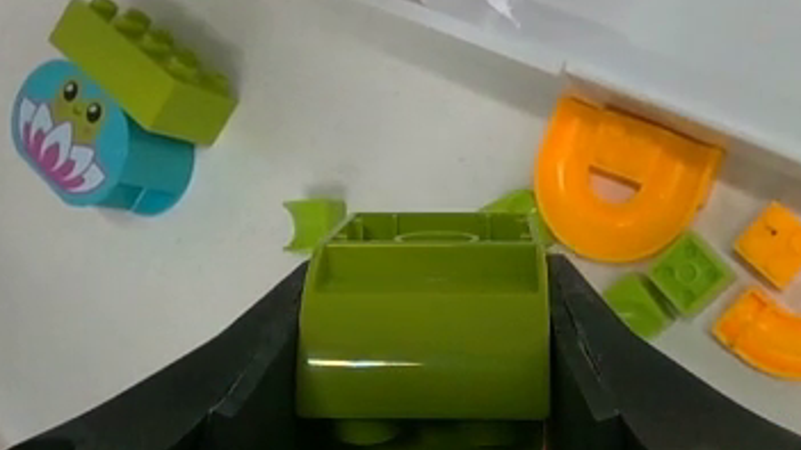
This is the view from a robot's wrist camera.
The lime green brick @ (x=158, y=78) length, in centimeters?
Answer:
The maximum extent of the lime green brick @ (x=158, y=78) is roughly 7.0 centimeters.
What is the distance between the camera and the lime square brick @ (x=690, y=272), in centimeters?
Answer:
The depth of the lime square brick @ (x=690, y=272) is 23.1 centimeters.
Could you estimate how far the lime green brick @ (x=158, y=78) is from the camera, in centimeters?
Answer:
Relative to the camera, the lime green brick @ (x=158, y=78) sits at a depth of 29.3 centimeters.
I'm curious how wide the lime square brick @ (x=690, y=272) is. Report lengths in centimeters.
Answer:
To grasp the lime square brick @ (x=690, y=272), the gripper must open about 1.8 centimeters.
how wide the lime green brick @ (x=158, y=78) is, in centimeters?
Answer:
The lime green brick @ (x=158, y=78) is approximately 2.9 centimeters in width.
